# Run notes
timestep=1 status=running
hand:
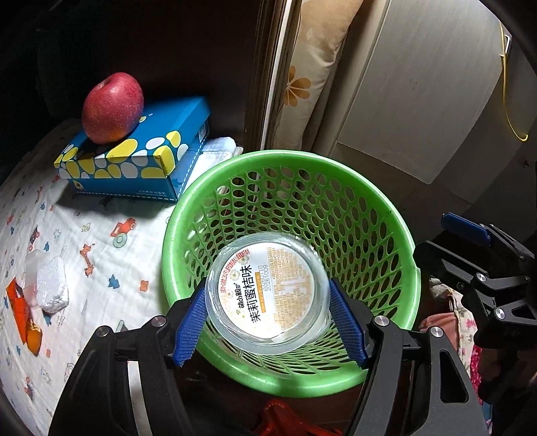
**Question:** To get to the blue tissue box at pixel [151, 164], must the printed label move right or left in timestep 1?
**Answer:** left

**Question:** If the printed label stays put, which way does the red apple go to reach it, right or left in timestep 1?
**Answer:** right

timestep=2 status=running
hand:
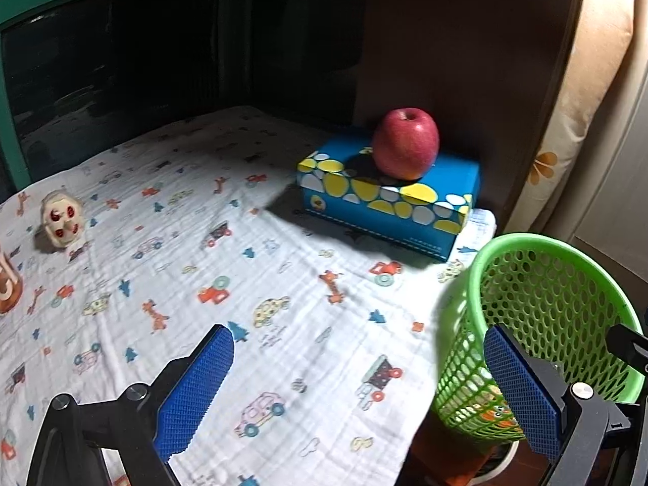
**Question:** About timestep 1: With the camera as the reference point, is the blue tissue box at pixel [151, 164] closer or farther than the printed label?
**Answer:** farther

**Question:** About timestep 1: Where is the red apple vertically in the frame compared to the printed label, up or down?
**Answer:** up

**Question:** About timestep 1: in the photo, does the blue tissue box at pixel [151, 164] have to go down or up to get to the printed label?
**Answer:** down

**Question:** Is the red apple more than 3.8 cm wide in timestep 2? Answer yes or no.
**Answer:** yes

